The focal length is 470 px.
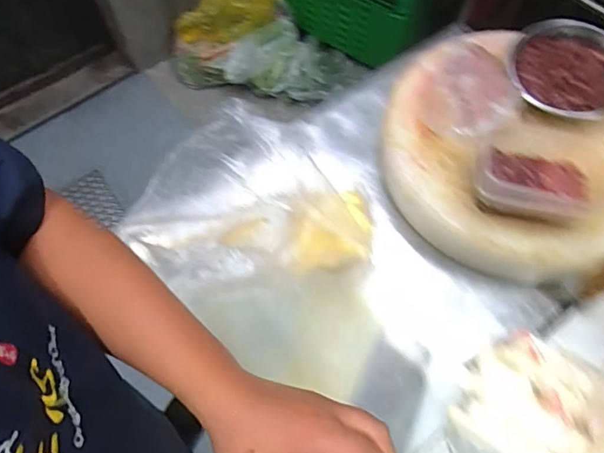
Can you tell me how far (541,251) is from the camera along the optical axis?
0.65m

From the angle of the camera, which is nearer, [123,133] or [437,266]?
[437,266]

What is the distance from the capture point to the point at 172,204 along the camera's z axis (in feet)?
2.02

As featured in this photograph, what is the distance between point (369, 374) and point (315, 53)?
4.634 feet

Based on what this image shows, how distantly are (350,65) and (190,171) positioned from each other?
1.33 m

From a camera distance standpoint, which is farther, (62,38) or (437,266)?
(62,38)

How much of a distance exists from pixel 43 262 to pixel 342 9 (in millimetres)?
1456

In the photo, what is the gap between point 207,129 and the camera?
0.60 metres

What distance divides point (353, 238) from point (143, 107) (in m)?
1.35

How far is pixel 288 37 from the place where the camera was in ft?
5.49

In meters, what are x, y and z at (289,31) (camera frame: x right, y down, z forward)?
(-0.047, -0.713, 1.647)

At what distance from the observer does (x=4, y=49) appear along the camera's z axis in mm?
1470

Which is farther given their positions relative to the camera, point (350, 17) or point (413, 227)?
point (350, 17)

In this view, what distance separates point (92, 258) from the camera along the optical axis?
373mm

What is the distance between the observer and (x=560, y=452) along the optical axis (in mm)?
568

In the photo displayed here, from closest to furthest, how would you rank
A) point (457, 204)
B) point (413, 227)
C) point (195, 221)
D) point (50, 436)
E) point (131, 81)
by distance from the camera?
point (50, 436)
point (195, 221)
point (457, 204)
point (413, 227)
point (131, 81)

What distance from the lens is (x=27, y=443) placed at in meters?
0.24

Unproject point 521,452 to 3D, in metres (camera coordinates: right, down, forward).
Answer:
(0.242, 0.248, 0.576)

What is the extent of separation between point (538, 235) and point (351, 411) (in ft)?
1.36

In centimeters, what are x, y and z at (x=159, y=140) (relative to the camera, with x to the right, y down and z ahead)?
(-52.8, -32.0, 166.9)

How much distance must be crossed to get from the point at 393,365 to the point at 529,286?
235 millimetres

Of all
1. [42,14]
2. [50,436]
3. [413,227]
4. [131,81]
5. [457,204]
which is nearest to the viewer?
[50,436]

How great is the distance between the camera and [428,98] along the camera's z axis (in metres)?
0.70
